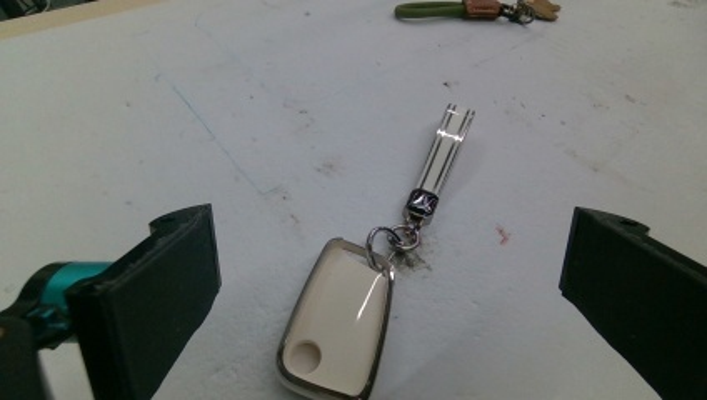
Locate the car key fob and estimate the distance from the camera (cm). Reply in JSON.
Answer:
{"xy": [337, 329], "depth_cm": 14.8}

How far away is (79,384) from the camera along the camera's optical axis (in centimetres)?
13.7

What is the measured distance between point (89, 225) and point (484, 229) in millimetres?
210

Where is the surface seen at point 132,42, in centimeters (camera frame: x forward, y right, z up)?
(29.5, -18.0, 12.9)

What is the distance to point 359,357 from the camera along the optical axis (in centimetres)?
14.3

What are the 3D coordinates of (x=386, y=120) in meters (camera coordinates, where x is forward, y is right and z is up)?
(0.251, 0.024, 0.054)

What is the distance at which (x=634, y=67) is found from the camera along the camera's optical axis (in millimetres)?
312

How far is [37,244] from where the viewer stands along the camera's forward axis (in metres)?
0.178

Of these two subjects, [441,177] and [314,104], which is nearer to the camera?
[441,177]

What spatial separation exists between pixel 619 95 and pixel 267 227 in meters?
0.289

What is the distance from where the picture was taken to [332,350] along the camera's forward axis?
144 mm

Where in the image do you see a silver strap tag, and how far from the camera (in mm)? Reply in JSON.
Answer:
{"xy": [446, 154], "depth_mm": 215}

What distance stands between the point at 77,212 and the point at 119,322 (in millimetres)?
175

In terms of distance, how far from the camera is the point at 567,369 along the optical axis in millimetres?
156

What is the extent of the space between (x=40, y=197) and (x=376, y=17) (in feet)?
0.973

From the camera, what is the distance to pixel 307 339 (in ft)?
0.478

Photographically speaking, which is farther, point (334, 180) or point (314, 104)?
point (314, 104)

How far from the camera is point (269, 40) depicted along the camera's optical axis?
307mm

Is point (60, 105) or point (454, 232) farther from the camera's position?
point (60, 105)
